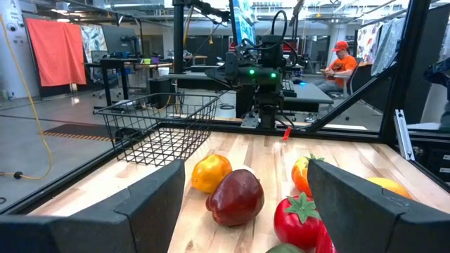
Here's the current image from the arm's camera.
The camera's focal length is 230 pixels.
**Wider than 6.2 cm? I mean the produce.
(A) Yes
(B) No**
(A)

**Give me the range from the camera to the produce.
(A) 61.9 cm
(B) 16.6 cm
(C) 32.1 cm
(D) 8.6 cm**
(C)

